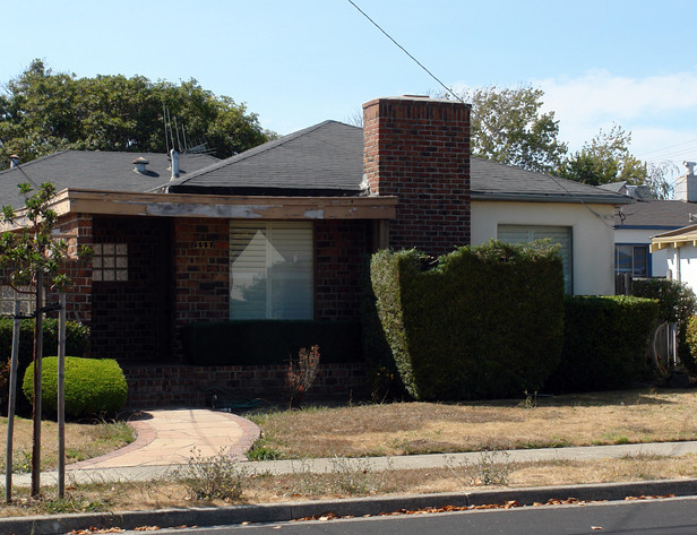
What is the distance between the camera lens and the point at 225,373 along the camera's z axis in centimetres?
1517

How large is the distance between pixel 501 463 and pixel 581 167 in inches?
1674

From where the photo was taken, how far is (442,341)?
47.7 feet

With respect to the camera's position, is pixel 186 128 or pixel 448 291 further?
pixel 186 128

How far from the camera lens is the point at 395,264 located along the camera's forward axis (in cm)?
1444

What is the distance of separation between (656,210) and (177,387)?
28.9 meters

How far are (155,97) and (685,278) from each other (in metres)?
22.8

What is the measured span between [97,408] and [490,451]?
4.92 m

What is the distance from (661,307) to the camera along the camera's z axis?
18.3 meters

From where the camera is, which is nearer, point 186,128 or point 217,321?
point 217,321

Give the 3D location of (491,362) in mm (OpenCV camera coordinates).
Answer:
(2127, 1413, 14836)

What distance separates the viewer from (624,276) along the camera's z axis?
66.9 feet

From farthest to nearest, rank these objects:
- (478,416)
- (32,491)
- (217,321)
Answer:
(217,321)
(478,416)
(32,491)

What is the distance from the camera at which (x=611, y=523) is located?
313 inches

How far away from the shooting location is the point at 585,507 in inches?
340

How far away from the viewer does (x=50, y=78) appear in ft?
127

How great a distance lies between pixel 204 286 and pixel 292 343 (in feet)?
5.49

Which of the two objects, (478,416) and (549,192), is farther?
(549,192)

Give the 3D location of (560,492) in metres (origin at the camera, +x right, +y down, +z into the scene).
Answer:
(1.88, 1.99, 8.88)

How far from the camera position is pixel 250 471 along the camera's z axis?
9.49 metres

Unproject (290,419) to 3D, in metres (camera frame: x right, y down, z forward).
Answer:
(-0.77, 1.98, 12.95)

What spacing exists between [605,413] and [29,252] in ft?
28.0

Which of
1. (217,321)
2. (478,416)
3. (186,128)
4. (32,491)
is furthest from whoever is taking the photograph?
(186,128)
